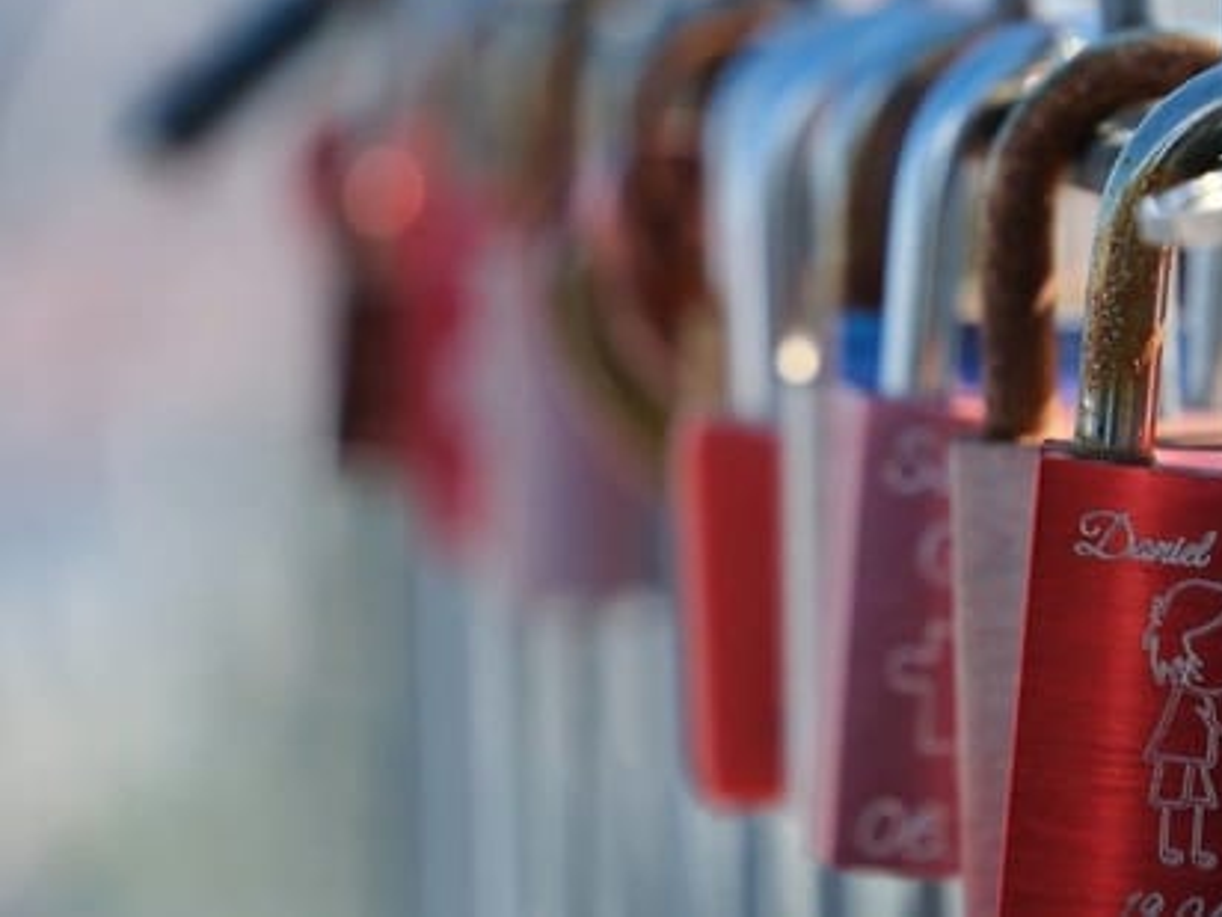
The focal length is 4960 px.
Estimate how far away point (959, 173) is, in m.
0.367
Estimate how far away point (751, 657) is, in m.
0.466
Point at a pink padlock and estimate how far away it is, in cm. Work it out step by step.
Location: (888, 642)
Endpoints: (888, 399), (888, 868)
Size in pixels = 868 - 399 = 469 px
Real size ≈ 3.6 cm
Depth = focal length × real size / size in pixels = 4960 × 3.6 / 469 = 38.1 cm
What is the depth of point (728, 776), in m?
0.468
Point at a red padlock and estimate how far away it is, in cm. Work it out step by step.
Location: (745, 425)
Endpoints: (716, 805), (775, 34)
Size in pixels = √((775 - 716)² + (805 - 34)²) = 773 px
Real size ≈ 7.2 cm
Depth = focal length × real size / size in pixels = 4960 × 7.2 / 773 = 46.2 cm
